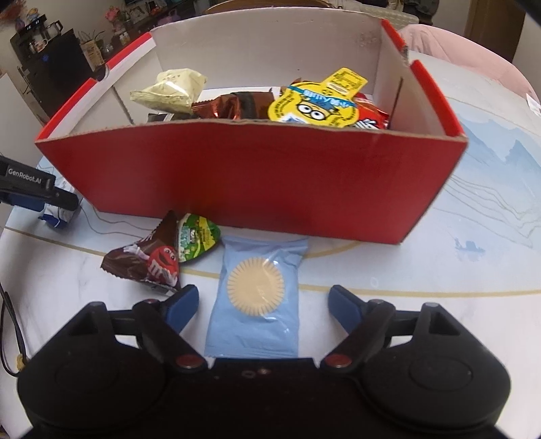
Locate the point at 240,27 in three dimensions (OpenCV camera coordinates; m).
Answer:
(-0.028, -0.227, 0.213)

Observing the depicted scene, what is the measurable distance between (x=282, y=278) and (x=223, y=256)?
0.141 feet

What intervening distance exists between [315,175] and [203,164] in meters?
0.056

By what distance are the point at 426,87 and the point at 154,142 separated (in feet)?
0.506

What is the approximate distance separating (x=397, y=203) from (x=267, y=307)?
3.80 inches

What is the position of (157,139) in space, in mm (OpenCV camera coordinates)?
(-52, -44, 108)

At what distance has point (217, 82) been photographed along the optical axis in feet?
0.934

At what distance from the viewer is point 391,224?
0.147 metres

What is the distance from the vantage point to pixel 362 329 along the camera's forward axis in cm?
7.3

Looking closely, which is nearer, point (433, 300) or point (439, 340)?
point (439, 340)

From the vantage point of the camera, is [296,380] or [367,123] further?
[367,123]

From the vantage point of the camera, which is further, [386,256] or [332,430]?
[386,256]

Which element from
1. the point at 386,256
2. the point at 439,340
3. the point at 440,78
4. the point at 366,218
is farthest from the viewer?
the point at 440,78

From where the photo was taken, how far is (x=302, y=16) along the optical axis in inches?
7.56

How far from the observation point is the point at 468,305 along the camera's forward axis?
140mm

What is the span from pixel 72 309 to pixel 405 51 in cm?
35.2

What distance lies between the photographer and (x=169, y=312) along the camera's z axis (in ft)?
0.326

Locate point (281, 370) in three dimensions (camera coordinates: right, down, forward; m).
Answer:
(0.004, 0.034, 0.054)

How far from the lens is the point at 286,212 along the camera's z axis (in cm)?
15.5

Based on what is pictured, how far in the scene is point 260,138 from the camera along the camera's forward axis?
98 millimetres

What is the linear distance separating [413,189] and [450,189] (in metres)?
0.129

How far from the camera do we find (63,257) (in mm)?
197

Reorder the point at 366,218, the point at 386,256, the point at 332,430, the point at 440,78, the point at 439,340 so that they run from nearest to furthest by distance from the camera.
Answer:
the point at 332,430
the point at 439,340
the point at 366,218
the point at 386,256
the point at 440,78
